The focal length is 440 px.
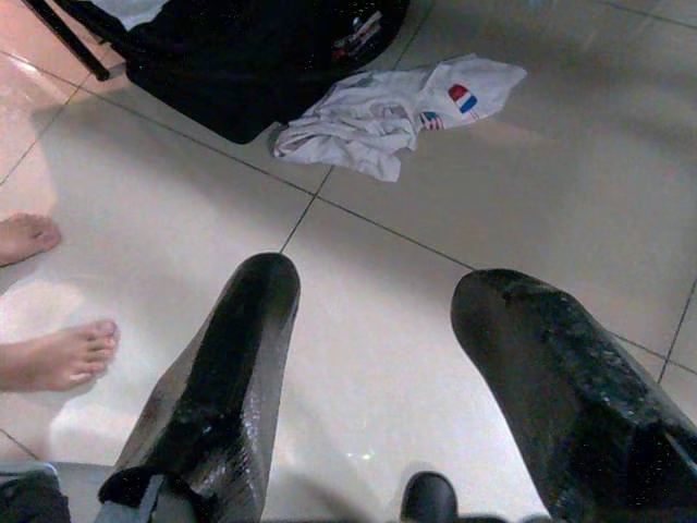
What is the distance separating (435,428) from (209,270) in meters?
0.44

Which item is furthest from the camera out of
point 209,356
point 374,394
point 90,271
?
point 90,271

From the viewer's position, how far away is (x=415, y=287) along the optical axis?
2.250 feet

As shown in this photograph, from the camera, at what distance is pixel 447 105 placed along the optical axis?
2.496 ft

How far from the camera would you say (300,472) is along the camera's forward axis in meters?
0.63

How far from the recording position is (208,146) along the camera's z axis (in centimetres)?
82.3

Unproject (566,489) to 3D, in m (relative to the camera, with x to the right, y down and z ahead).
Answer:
(0.033, 0.035, 0.067)

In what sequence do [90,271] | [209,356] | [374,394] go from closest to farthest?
[209,356], [374,394], [90,271]

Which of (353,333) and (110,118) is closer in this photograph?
(353,333)

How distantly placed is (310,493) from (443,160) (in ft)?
1.81

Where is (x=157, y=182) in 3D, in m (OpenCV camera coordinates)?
(-0.358, -0.138, 0.821)

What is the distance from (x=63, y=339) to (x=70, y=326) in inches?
1.46

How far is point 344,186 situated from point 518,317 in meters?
0.69

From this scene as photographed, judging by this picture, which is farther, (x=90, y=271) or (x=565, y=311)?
(x=90, y=271)

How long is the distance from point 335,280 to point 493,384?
2.037 feet

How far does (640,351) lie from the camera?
61.7cm

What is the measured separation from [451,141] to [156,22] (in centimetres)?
48.3

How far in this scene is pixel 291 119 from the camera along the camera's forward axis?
30.72 inches

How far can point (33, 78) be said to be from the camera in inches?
36.39

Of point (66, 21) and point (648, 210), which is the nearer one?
point (648, 210)

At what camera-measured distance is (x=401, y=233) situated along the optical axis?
0.72 metres

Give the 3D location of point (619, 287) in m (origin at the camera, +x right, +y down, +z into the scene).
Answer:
(0.398, 0.045, 0.648)

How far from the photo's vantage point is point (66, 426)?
2.316ft
